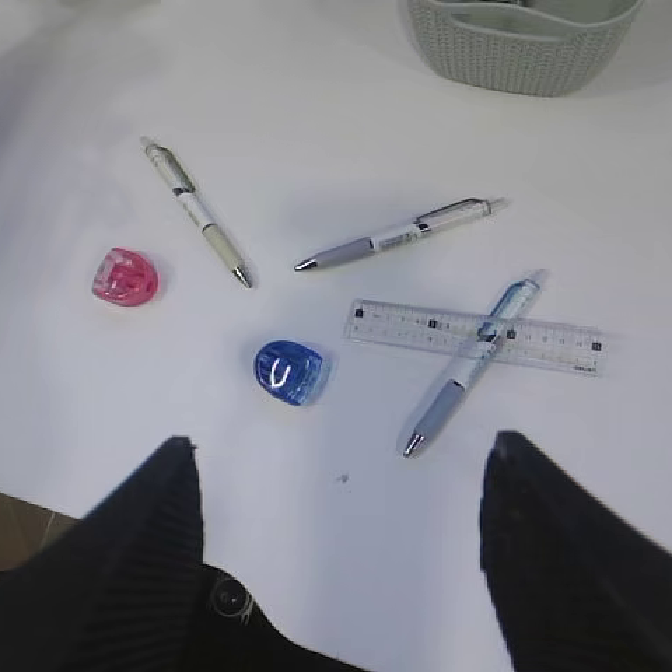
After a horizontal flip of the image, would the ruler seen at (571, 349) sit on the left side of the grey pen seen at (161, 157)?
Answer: yes
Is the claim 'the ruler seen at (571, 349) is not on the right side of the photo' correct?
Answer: no
